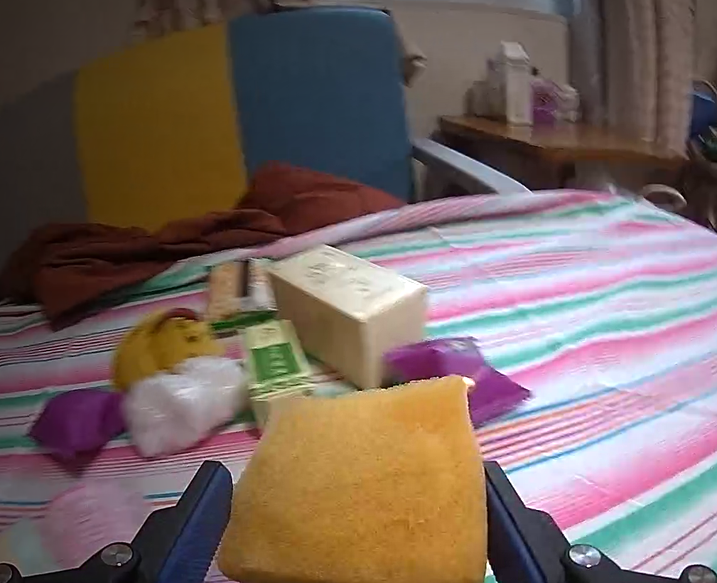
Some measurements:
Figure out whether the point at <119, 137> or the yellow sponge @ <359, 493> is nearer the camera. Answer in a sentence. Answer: Looking at the yellow sponge @ <359, 493> and the point at <119, 137>, the camera sits closer to the yellow sponge @ <359, 493>.
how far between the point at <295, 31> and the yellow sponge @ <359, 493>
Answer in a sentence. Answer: A string stretched from the point at <295, 31> to the yellow sponge @ <359, 493> would measure 101 cm.
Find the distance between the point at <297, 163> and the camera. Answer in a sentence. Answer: The estimated depth of the point at <297, 163> from the camera is 92 cm.
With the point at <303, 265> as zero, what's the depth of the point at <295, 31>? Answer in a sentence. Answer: The distance from the camera to the point at <295, 31> minus the distance to the point at <303, 265> comes out to 58 cm.
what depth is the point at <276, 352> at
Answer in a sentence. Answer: The range from the camera to the point at <276, 352> is 24 cm.
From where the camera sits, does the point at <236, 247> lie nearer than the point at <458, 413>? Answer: No.
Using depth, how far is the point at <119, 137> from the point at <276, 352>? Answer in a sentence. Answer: Between the point at <119, 137> and the point at <276, 352>, the distance is 86 cm.
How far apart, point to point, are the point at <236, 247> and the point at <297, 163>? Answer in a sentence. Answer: Measured in 3D, the distance from the point at <236, 247> to the point at <297, 163> is 55 cm.
